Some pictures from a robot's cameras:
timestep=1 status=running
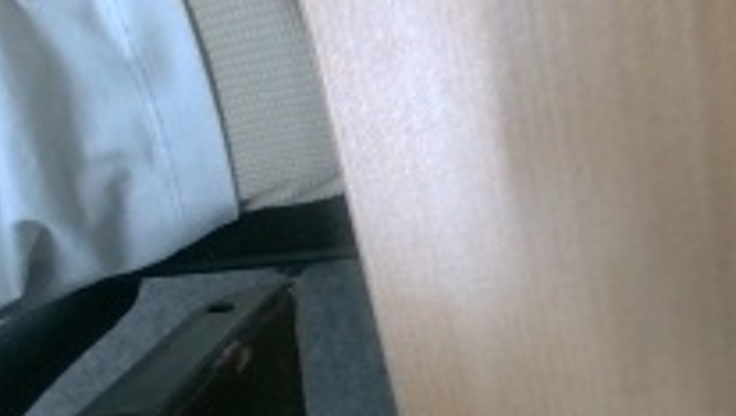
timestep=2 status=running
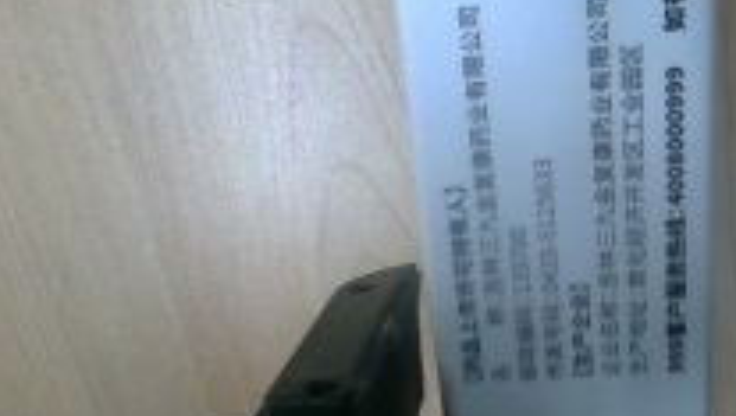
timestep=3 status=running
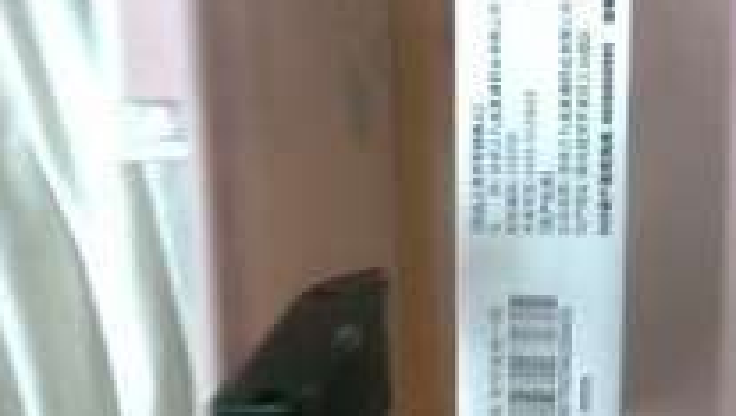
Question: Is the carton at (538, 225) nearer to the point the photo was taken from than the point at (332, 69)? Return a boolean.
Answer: true

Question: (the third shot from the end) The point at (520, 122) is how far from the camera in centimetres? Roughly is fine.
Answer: 17

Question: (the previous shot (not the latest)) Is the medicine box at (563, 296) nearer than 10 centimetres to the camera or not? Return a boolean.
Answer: true

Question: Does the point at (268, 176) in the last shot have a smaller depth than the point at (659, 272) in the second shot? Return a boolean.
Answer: false

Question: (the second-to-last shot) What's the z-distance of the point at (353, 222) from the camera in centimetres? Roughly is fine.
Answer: 17

